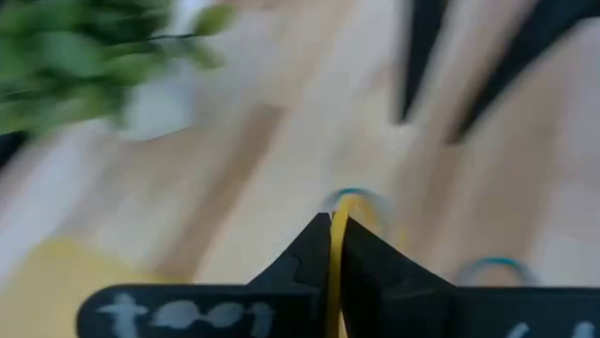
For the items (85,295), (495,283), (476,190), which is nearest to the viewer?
(495,283)

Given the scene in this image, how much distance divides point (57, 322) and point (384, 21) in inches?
13.02

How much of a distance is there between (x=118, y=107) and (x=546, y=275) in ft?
0.787

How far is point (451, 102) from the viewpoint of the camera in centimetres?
21.8

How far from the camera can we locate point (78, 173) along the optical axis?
0.262 metres

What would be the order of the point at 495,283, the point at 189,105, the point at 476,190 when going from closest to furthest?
the point at 495,283
the point at 476,190
the point at 189,105

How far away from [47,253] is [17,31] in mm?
171

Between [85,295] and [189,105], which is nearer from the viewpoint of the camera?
[85,295]

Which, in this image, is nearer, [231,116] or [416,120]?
[416,120]

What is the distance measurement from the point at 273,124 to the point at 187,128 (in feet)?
0.242

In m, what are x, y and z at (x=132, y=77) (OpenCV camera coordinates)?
(-0.081, -0.044, 0.152)

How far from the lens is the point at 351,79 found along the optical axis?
0.805ft

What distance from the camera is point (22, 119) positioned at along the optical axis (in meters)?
0.159

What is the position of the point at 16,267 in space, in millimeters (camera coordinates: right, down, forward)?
(-210, 73, 233)

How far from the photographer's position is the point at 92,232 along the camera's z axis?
232 mm

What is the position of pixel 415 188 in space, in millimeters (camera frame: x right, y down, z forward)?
(73, 12, 196)

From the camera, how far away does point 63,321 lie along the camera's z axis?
0.674ft

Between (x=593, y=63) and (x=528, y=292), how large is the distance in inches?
10.18

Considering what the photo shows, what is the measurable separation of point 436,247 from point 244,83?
7.67 inches

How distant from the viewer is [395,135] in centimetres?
21.5

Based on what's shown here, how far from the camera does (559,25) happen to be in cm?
9.3

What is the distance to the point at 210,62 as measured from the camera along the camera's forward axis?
0.589 ft

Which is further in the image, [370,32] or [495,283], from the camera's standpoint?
[370,32]
